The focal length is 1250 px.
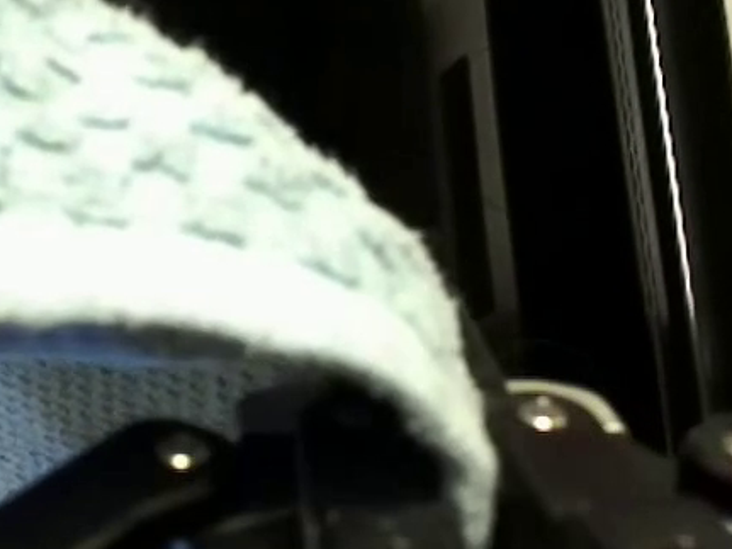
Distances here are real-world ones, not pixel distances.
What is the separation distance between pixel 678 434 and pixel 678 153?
0.22m

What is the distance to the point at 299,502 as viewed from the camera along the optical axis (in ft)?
0.37

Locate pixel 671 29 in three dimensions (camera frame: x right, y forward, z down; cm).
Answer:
(23.7, 104.1, -19.5)

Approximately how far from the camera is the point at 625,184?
107.5cm

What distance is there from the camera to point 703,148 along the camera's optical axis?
100.4 cm

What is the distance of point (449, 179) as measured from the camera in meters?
1.23

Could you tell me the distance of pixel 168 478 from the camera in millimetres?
116

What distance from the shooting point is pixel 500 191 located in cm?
118.2

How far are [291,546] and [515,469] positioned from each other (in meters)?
0.02

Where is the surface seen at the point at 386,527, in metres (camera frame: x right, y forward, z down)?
(0.001, 0.104, 0.021)

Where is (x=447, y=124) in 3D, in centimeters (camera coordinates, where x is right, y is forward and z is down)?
(7.5, 123.9, -14.6)

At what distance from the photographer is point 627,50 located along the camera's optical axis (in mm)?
1078

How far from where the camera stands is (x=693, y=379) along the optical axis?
39.30 inches

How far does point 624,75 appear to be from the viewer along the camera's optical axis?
1080 millimetres
